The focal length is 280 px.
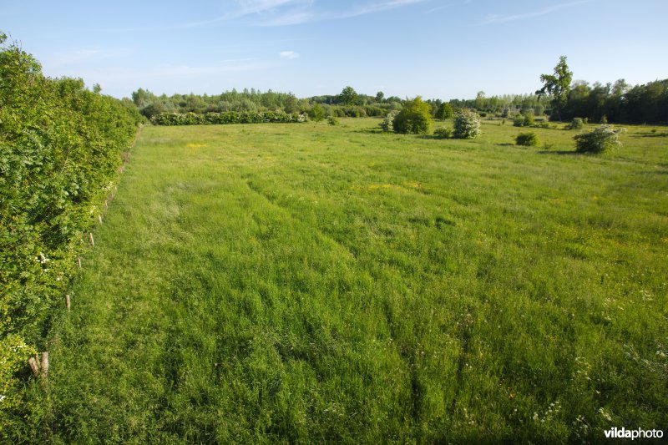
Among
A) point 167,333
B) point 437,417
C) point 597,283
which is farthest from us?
point 597,283

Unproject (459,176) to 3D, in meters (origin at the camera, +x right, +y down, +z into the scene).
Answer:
(8.00, -2.92, 17.88)

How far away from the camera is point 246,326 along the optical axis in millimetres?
5820

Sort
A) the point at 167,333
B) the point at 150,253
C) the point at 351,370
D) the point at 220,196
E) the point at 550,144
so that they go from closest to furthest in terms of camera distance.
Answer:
1. the point at 351,370
2. the point at 167,333
3. the point at 150,253
4. the point at 220,196
5. the point at 550,144

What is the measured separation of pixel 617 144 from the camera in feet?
84.5

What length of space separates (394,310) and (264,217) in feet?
23.2

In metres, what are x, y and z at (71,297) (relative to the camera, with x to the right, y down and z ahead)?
(-6.33, 1.81, 6.76)

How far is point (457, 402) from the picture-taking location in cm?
418

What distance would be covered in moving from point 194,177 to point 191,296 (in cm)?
1373

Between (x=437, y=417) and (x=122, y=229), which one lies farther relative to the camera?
(x=122, y=229)

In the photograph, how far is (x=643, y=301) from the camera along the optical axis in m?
6.31

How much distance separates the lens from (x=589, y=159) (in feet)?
76.8

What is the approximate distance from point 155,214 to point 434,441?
12453 mm

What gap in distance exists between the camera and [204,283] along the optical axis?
729cm

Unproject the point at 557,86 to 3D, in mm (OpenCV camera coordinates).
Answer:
(61473, -37458, 77250)

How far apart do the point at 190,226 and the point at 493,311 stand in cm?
1023

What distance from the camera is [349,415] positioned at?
4133mm

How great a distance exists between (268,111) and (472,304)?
261 ft

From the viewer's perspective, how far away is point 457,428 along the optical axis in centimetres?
386

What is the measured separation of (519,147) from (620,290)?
28653 millimetres

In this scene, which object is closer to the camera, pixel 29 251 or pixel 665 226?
pixel 29 251

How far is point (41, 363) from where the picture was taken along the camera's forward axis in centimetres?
477

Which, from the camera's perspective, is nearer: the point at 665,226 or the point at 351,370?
the point at 351,370
